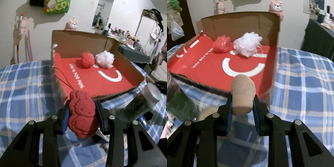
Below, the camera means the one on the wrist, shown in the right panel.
> how far the blue plaid tablecloth at (311, 84) from the tan sponge at (243, 92)
Report lengths in inches. Return JSON.
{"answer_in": 8.3}
> Would the tan sponge at (243, 92) make it through a 0.51 in-wide passage? Return JSON.
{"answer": false}
> What's the depth of the blue plaid tablecloth at (311, 84) in this frame, in inches? Return JSON.
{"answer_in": 8.0}
> distance from camera to the tan sponge at (243, 92), in inches? Return JSON.
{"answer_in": 4.1}
